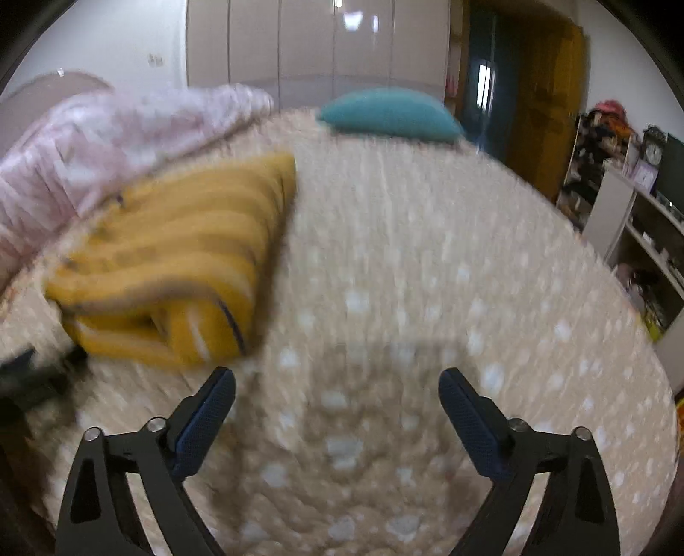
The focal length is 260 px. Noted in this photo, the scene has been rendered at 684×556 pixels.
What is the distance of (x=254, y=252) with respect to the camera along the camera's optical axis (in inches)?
6.08

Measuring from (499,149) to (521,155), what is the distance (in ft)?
1.10

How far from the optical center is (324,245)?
0.22 meters

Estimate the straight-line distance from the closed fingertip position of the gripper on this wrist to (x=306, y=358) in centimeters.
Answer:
2.2

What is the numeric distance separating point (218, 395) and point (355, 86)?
2.12m

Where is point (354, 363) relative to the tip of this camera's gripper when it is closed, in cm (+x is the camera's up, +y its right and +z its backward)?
(-0.1, 0.8, -1.0)

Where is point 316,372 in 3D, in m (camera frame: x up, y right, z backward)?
(-0.042, -0.011, -0.135)

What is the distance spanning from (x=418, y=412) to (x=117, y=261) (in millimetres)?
212

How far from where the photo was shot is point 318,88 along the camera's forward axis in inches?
59.57

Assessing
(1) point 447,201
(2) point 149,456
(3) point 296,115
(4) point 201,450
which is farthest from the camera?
(3) point 296,115

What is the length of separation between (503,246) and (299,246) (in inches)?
7.95

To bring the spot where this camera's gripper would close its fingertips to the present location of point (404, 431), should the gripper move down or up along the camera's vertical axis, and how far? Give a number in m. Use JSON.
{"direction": "down", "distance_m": 0.030}

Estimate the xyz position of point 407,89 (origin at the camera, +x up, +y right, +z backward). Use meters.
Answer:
(1.534, 0.525, -1.471)

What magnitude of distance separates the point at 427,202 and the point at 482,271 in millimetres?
129

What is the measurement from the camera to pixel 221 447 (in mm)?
104

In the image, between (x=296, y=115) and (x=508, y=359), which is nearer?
(x=508, y=359)

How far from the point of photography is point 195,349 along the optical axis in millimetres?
111

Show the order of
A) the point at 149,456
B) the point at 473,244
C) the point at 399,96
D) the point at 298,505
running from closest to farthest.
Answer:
the point at 149,456
the point at 298,505
the point at 473,244
the point at 399,96

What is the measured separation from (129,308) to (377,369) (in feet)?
0.45

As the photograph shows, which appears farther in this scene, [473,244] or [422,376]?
[473,244]

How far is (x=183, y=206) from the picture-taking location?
156 millimetres

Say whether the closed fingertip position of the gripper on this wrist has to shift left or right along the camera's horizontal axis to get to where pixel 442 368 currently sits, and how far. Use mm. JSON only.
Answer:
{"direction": "right", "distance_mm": 59}

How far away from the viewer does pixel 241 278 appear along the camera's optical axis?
131 mm

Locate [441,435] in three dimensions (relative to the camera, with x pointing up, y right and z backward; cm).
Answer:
(-7.0, 5.2, -11.0)

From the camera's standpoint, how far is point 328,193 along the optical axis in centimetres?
29.8

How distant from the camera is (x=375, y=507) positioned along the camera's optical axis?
0.09 meters

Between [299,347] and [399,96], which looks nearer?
[299,347]
